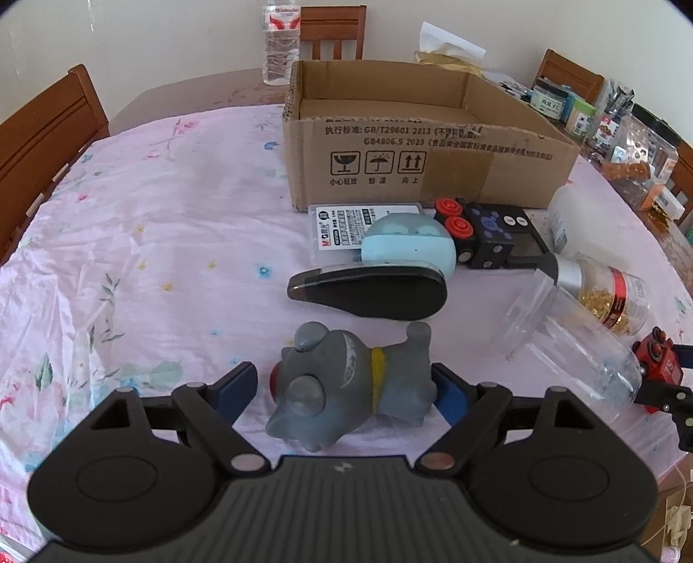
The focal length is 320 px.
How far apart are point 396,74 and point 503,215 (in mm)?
260

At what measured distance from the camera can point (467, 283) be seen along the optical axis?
0.662 feet

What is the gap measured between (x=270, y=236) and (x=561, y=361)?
212 millimetres

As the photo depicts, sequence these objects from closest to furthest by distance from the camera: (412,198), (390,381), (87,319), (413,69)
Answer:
(390,381), (87,319), (412,198), (413,69)

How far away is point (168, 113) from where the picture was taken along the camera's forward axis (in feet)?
1.297

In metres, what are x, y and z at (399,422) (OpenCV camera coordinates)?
(0.028, 0.064, 0.146)

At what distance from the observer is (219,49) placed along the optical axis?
0.928 m

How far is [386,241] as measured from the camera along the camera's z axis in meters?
0.180

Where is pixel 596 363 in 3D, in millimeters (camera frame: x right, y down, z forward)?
(172, 49, 164)

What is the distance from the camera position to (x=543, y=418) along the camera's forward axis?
0.233ft

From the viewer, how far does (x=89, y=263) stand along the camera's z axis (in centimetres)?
19.4

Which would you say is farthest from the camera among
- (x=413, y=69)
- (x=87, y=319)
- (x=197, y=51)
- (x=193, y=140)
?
(x=197, y=51)

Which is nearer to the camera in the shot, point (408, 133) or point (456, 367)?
point (456, 367)

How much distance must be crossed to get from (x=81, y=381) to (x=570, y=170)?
0.401 metres

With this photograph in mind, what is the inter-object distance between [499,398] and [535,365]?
0.106m

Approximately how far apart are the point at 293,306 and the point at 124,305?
11.3cm

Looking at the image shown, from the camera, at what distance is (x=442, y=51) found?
0.460 metres

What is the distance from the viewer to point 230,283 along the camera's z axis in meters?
0.193

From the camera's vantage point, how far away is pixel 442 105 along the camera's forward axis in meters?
0.394

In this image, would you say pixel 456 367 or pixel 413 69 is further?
pixel 413 69

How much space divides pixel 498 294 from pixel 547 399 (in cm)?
12.9

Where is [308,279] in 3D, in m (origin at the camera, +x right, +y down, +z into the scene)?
(-0.018, -0.006, 0.169)

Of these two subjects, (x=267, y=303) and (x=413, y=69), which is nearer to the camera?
(x=267, y=303)
